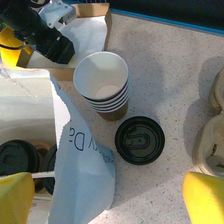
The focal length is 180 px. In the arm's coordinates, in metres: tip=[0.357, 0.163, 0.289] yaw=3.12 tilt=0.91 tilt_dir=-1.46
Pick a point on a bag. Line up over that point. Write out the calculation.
Bag: at (81, 182)
Where the gripper would land: (132, 194)
Gap right in the image ≈ -0.041 m
Gap up in the image ≈ 0.007 m
Image right, in the arm's axes = (cos(yaw), sin(yaw)) = (cos(3.12), sin(3.12)) = (-1.000, 0.022)
Image up, in the arm's axes = (-sin(yaw), cos(yaw)) = (-0.022, -1.000)
Move = gap right * image right + gap up * image up = -0.041 * (-1.000, 0.022) + 0.007 * (-0.022, -1.000) = (0.041, -0.008) m
Goal = tip + move = (0.357, 0.163) + (0.041, -0.008) = (0.398, 0.155) m
Length of the move = sqrt(0.041^2 + (-0.008)^2) = 0.042 m
Lined up before moving (within 0.02 m)? 0.042 >= 0.02, so no
